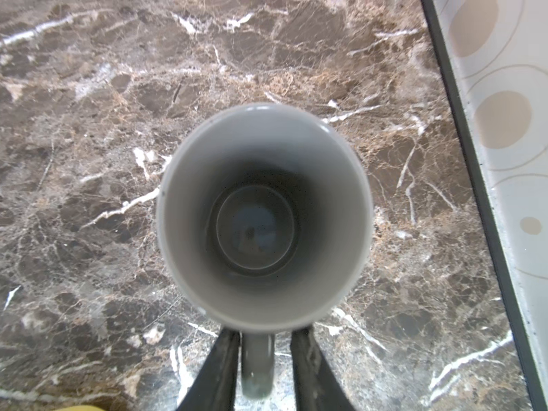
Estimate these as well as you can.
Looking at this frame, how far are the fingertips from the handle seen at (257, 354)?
around 0.3 in
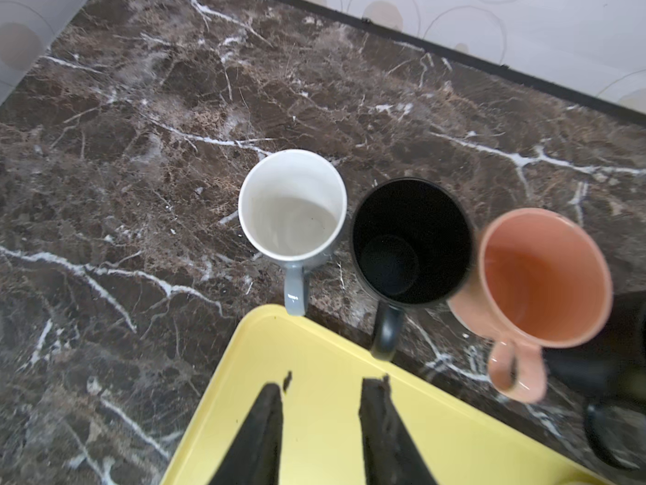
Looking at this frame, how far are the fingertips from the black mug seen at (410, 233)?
around 8.7 in
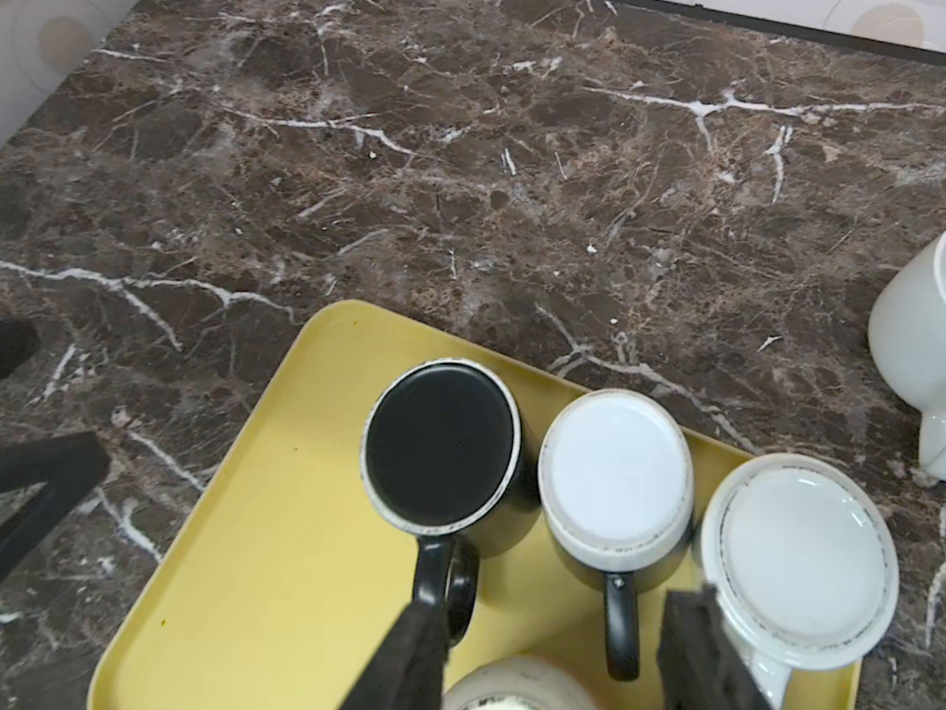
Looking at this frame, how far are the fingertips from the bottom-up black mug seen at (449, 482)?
around 7.6 in
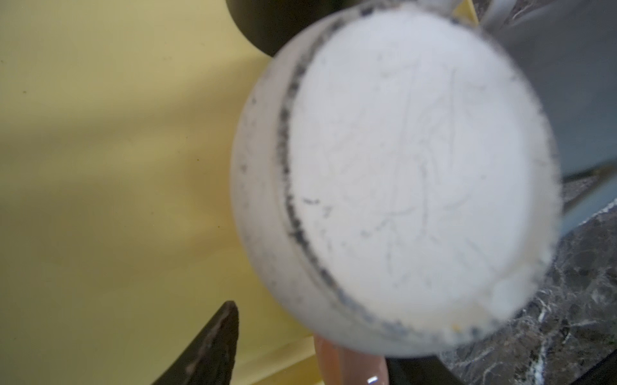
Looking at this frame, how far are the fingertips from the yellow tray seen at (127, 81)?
around 5.9 in
